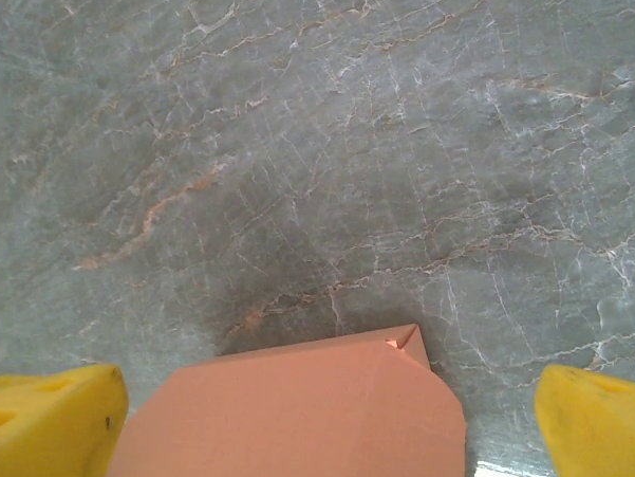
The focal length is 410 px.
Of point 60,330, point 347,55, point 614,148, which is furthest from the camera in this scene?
point 60,330

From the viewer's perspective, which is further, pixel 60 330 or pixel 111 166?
pixel 60 330

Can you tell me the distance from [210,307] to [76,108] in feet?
0.673

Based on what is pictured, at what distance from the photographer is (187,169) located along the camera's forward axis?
0.294 meters

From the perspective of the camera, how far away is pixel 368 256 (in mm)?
240

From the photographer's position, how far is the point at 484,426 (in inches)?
8.58

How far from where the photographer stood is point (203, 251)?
11.56 inches

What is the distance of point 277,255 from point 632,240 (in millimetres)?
189

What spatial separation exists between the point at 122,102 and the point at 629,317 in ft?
1.157

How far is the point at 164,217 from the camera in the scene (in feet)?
1.009

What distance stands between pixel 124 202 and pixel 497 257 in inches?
10.72

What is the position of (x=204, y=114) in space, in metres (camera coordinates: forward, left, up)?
(0.284, 0.078, 0.085)

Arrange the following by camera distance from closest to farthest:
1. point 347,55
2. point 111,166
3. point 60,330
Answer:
point 347,55
point 111,166
point 60,330

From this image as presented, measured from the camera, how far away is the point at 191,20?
0.928ft

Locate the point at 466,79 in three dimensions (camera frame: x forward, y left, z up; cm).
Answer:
(20.8, -7.7, 8.2)

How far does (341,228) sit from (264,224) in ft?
0.178

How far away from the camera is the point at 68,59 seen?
0.342 meters

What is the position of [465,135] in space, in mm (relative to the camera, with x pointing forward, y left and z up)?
(211, -77, 53)

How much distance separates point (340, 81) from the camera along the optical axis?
23.9 centimetres

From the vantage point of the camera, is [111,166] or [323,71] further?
[111,166]

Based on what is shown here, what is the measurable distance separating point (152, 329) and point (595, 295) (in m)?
0.293

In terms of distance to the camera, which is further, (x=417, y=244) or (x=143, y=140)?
(x=143, y=140)

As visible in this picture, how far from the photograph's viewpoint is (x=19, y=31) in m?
0.367
